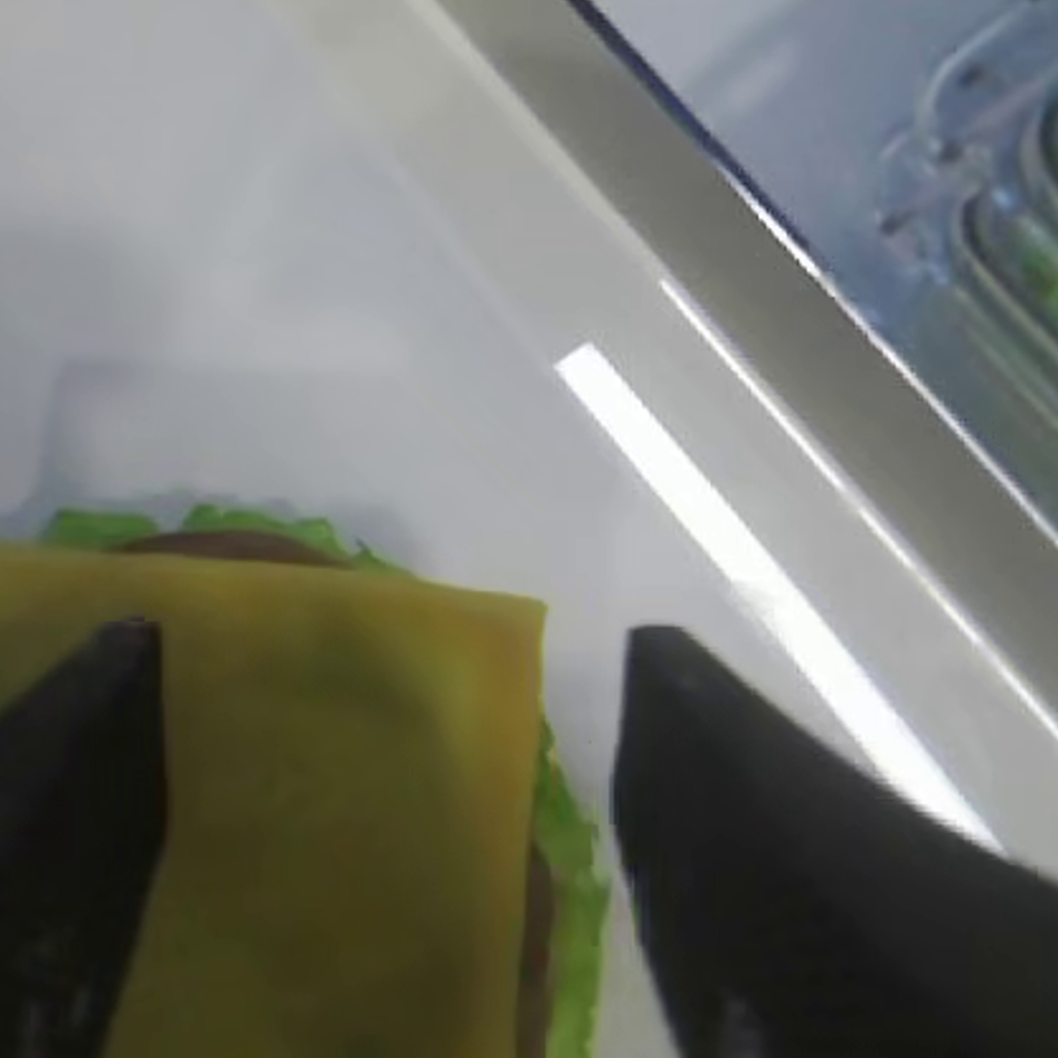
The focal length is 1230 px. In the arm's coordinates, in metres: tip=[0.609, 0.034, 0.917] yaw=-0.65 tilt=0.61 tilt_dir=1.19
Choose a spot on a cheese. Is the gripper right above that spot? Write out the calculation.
Cheese: pixel (265, 805)
Spot straight below the gripper: (420, 715)
Gap right in the picture ≈ -0.018 m
Gap up in the picture ≈ -0.010 m
Picture right, in the arm's axes = (cos(yaw), sin(yaw)) = (cos(-0.65), sin(-0.65)) = (0.796, -0.605)
Picture up, in the arm's axes = (-sin(yaw), cos(yaw)) = (0.605, 0.796)
Move = gap right * picture right + gap up * picture up = -0.018 * (0.796, -0.605) + (-0.010) * (0.605, 0.796) = (-0.020, 0.003) m
Target = tip + move = (0.609, 0.034) + (-0.020, 0.003) = (0.589, 0.037) m
Distance to move = sqrt((-0.020)^2 + 0.003^2) = 0.02022 m
Lined up (within 0.02 m)? 0.02022 >= 0.02, so no
